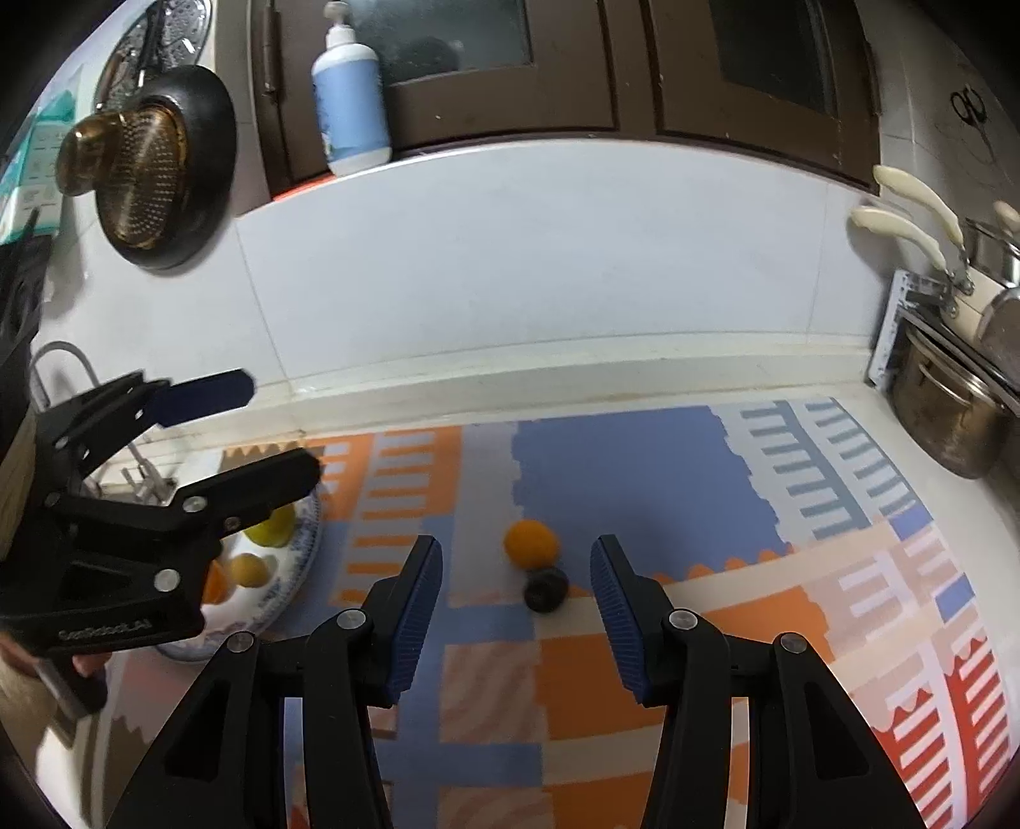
**Next, the distance between the dark round fruit at (547, 585) and the yellow fruit at (529, 542).**
3 centimetres

**Could you tell me whether the dark round fruit at (547, 585) would fit into a gap 5 centimetres wide? (yes/no)**
Yes

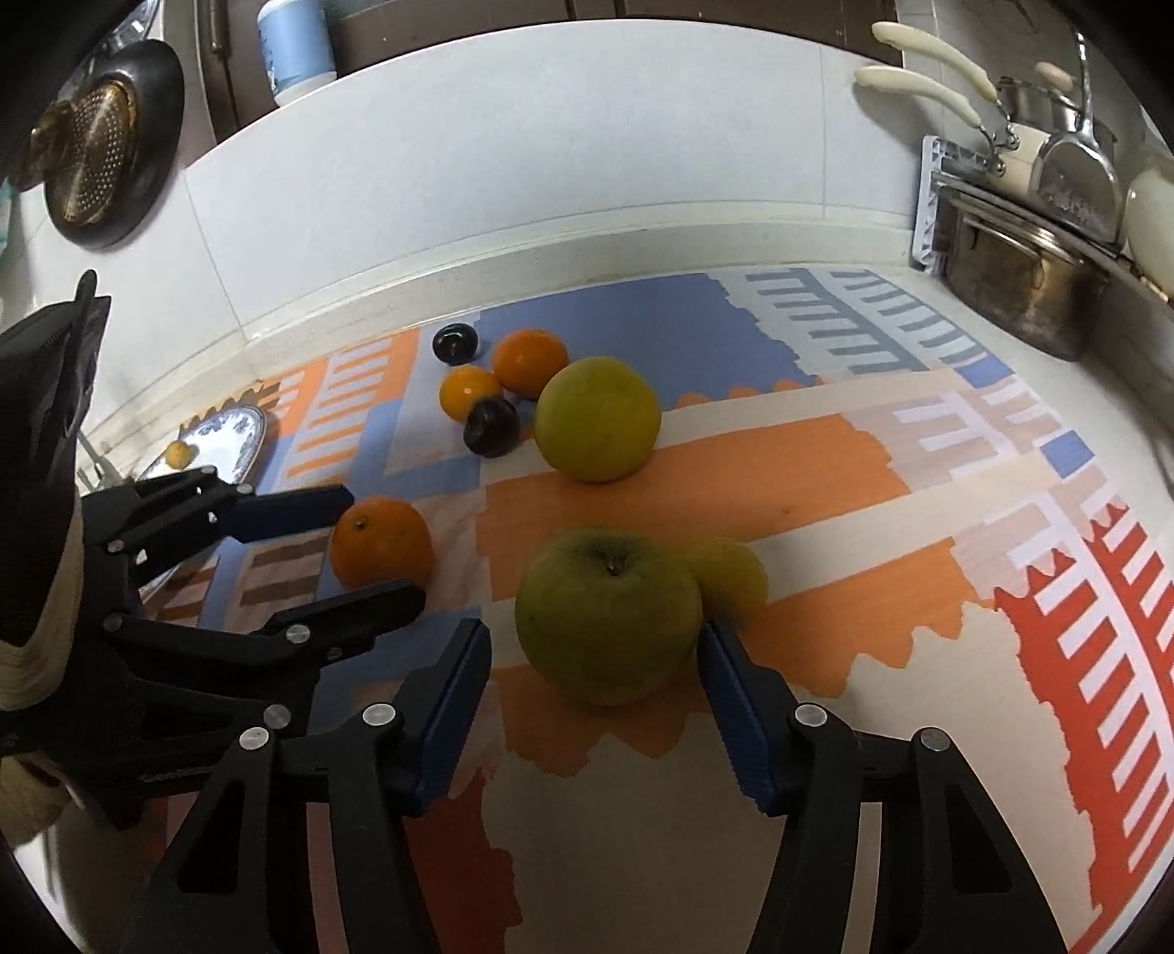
**Could you tell me whether the green fruit at (605, 607) would fit into a gap 10 centimetres wide? (yes/no)**
Yes

